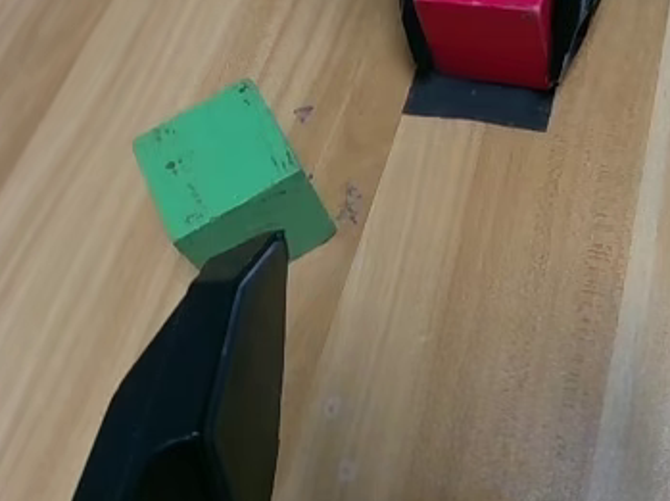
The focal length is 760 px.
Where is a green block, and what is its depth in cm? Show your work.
Position in the image: (227, 181)
Edges: (165, 225), (295, 154)
Span in pixels = sqrt((295 - 165)^2 + (225 - 154)^2) = 148 px
Real span: about 4.2 cm
Depth = focal length * real span / span in pixels = 760 * 4.2 / 148 = 21.6 cm
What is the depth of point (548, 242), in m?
0.24
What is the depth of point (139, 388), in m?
0.08
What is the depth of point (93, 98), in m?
0.30
